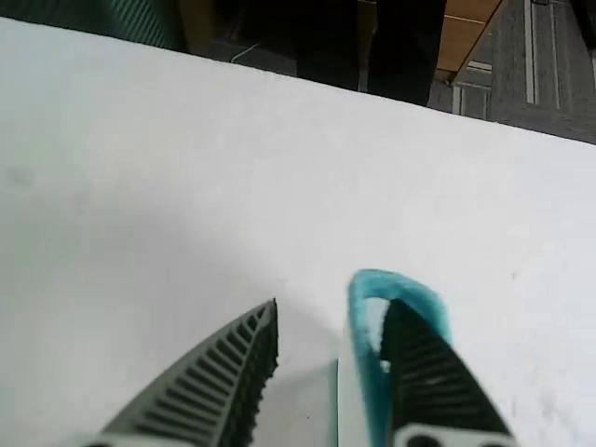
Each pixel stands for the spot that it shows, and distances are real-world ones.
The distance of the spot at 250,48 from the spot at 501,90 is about 78.3 centimetres.
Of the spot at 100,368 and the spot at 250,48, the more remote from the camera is the spot at 250,48.
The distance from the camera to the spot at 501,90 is 130.0 centimetres.
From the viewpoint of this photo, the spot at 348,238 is 34.4 centimetres away.
